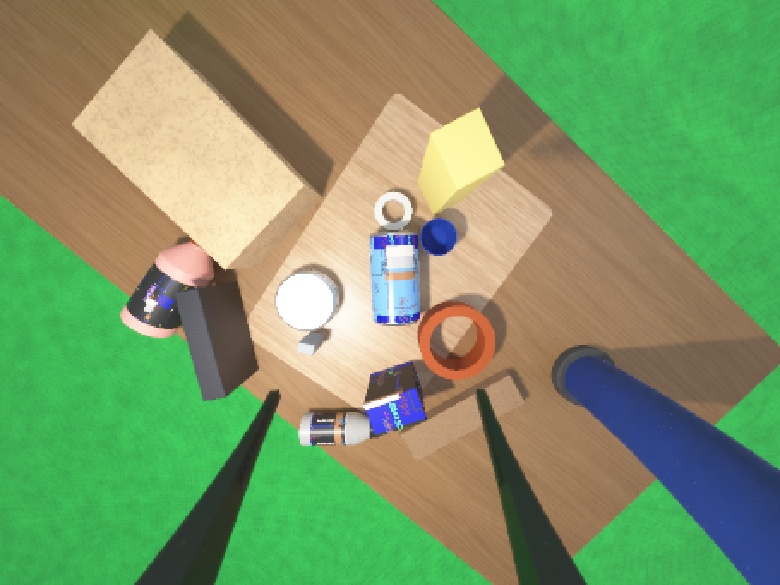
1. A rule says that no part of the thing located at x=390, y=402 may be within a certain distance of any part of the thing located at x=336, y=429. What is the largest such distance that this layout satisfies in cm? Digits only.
1.8
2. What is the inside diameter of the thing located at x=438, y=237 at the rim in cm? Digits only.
4.7
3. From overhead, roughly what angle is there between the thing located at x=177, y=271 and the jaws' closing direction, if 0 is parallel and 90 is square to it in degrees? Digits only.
52
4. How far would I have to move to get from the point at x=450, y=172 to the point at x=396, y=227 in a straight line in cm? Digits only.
18.5
